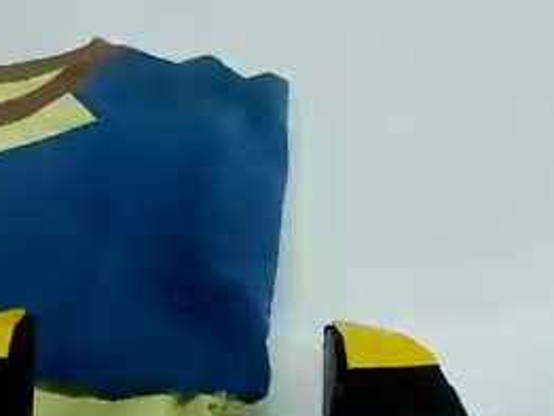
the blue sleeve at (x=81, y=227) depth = 170 mm
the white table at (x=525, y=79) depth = 213 mm
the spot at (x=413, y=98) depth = 210 mm
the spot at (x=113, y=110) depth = 210 mm
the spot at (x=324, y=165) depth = 189 mm
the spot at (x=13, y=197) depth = 180 mm
